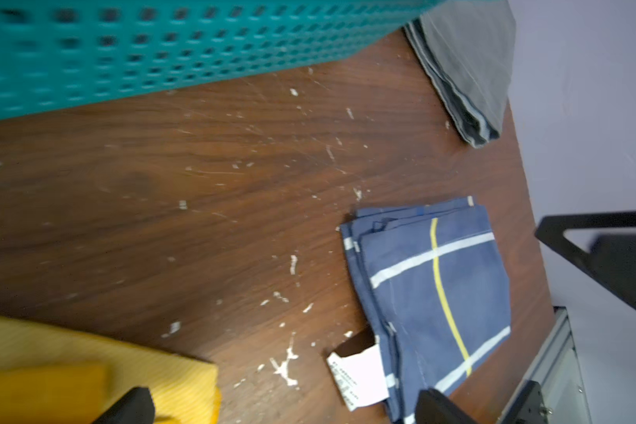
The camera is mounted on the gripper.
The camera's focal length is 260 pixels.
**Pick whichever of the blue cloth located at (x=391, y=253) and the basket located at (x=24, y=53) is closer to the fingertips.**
basket

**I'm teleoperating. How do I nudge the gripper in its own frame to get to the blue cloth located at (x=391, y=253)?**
0.090 m right, 0.027 m down, 0.129 m forward

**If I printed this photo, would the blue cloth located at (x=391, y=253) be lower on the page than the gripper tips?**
no

